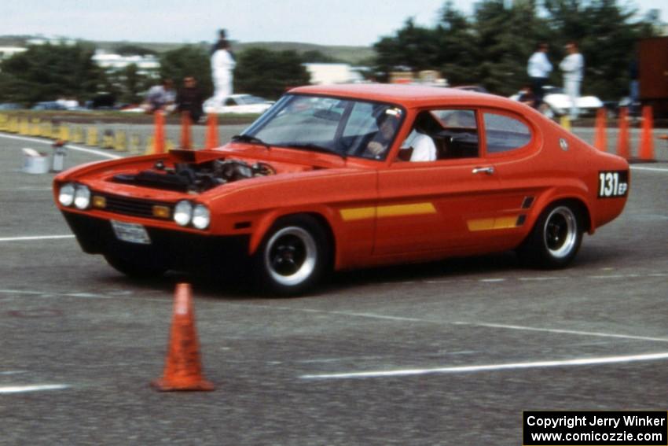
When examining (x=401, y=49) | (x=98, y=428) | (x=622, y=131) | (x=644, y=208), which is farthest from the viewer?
(x=401, y=49)

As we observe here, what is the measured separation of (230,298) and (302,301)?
0.48m

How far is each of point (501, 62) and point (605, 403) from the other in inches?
2413

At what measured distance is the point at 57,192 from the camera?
963 cm

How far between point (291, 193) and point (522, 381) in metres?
2.69

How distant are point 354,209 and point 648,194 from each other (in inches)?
351

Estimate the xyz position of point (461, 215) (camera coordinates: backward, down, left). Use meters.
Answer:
(-9.95, -0.06, -0.92)

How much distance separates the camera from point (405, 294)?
948 cm

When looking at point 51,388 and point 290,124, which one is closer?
point 51,388

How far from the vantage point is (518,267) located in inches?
432

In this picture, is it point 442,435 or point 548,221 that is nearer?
point 442,435

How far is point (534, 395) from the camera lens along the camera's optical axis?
6348 millimetres

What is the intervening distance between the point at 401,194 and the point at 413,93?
999mm

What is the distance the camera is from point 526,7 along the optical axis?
218 feet

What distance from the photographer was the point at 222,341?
7535mm

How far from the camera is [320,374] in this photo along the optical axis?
6.70 m

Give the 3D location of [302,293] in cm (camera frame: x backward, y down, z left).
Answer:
(-919, 47, 21)

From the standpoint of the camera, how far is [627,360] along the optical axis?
7.26 meters

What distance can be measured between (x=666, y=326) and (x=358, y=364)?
2.39m

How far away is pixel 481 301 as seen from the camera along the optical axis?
9227mm

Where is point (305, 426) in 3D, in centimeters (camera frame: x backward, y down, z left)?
(-566, 84, 12)

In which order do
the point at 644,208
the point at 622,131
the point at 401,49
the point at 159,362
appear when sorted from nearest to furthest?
the point at 159,362 < the point at 644,208 < the point at 622,131 < the point at 401,49

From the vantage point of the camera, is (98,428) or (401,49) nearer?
(98,428)
